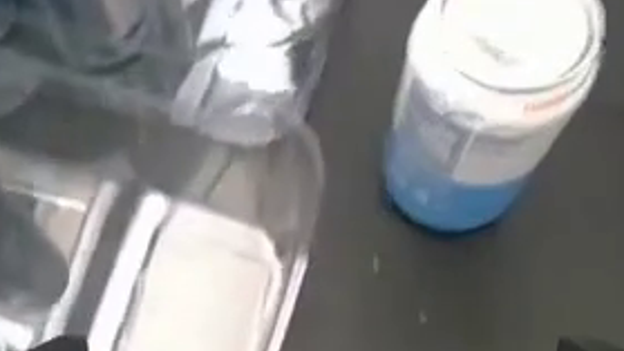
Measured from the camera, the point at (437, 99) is 10.5 inches away.
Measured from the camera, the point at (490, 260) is 13.9 inches away.
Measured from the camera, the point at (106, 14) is 13.9 inches away.
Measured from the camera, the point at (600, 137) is 15.0 inches away.
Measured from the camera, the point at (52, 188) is 14.1 inches away.
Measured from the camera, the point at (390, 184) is 13.8 inches away.
